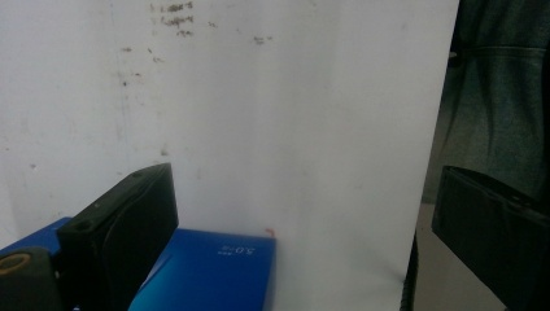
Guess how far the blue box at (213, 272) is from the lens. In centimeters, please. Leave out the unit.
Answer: 24.5
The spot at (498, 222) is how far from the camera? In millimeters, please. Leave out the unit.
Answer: 69
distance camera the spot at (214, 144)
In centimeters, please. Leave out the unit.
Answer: 27.8
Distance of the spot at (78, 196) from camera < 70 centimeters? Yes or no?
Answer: Yes
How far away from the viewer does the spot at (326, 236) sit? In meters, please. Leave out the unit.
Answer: 0.292
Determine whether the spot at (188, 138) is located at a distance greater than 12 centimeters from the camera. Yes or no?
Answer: Yes
